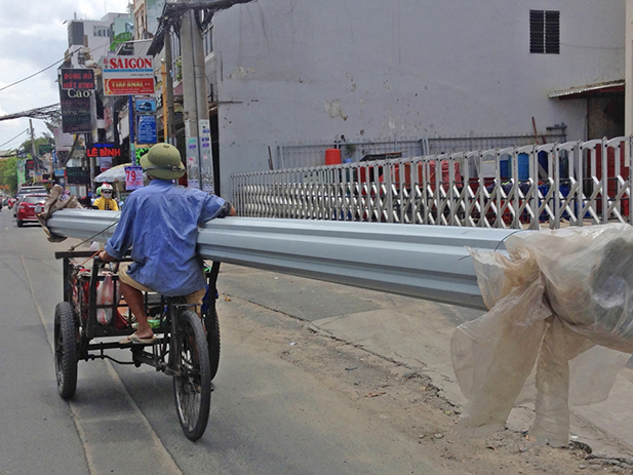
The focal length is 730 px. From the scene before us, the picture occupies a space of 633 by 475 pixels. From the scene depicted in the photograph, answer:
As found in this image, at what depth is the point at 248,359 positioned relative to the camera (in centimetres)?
697

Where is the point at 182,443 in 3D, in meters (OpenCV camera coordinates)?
(-0.84, 1.30, 4.63)

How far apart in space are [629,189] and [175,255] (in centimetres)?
547

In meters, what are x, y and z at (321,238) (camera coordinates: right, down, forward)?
(0.03, 0.00, 3.62)

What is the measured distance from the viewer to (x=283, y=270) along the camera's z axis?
3.99 metres

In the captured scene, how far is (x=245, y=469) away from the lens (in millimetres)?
4226

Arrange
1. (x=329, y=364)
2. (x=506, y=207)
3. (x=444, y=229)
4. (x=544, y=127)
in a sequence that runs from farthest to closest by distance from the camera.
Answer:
(x=544, y=127) > (x=506, y=207) > (x=329, y=364) > (x=444, y=229)

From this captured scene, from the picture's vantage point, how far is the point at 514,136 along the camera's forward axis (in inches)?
956

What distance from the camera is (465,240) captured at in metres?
2.89

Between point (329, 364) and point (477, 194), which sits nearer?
point (329, 364)

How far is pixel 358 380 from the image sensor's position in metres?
6.22

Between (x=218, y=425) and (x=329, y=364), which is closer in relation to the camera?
(x=218, y=425)

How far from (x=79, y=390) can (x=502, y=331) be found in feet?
13.8

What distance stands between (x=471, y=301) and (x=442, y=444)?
6.90ft

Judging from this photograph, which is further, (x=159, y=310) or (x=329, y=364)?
(x=329, y=364)

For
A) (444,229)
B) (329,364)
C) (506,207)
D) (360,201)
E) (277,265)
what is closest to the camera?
(444,229)

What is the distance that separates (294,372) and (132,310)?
193 centimetres

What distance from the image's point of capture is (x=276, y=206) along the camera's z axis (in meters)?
19.5

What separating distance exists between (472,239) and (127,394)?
374cm

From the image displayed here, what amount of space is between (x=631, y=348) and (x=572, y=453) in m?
2.13

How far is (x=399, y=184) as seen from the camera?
14038 millimetres

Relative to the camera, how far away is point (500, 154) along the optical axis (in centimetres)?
1025

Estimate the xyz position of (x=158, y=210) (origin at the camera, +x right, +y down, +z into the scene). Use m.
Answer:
(-1.03, -0.17, 4.77)
